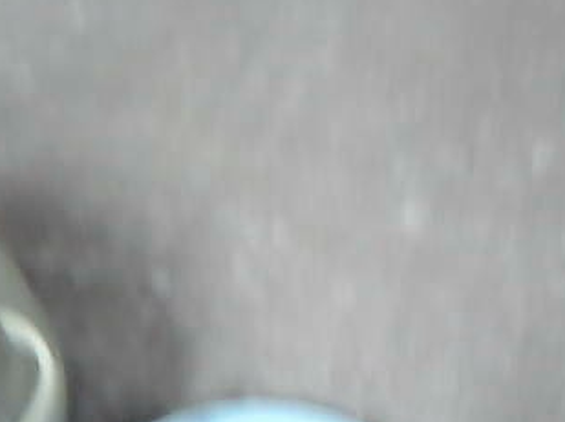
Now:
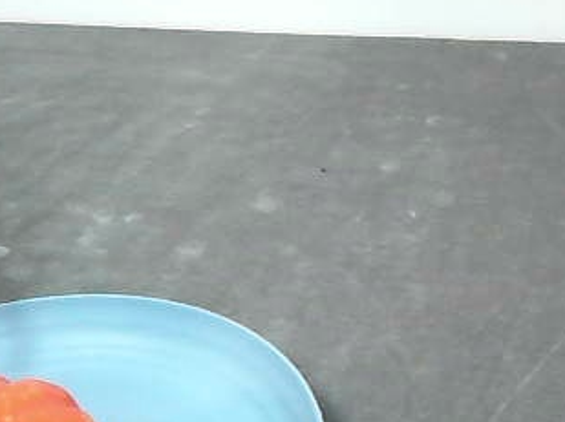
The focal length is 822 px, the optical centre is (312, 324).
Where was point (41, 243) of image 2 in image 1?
[198, 269]
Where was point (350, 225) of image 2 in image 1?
[503, 263]
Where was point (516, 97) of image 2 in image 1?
out of view
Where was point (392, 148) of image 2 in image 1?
[547, 127]
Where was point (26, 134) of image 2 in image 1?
[152, 73]
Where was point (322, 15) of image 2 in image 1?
out of view
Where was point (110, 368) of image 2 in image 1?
out of view
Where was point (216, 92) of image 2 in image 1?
[348, 0]
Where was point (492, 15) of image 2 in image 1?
out of view
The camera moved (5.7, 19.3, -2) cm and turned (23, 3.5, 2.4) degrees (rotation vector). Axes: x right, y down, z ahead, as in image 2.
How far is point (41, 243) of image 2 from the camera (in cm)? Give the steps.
In image 1: (198, 269)
Lens distortion: small
Without the rotation = (198, 269) rotated by (-23, -3.5, -2.4) degrees = (142, 618)
Parallax in y = 618 - 243 = 375 px
Pixels from centre = 618 - 324 = 294 px
Depth = (focal length * move down - pixels from centre * move ahead) / parallax = (822 * 19.3 - 294 * (-2)) / 375 = (15864.6 - (-588)) / 375 = 16452.6 / 375 = 43.9 cm
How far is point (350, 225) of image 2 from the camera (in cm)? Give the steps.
In image 1: (503, 263)
Lens distortion: small
Without the rotation = (503, 263) rotated by (-23, -3.5, -2.4) degrees = (463, 594)
Parallax in y = 594 - 225 = 369 px
Pixels from centre = 594 - 324 = 270 px
Depth = (focal length * move down - pixels from centre * move ahead) / parallax = (822 * 19.3 - 270 * (-2)) / 369 = (15864.6 - (-540)) / 369 = 16404.6 / 369 = 44.5 cm
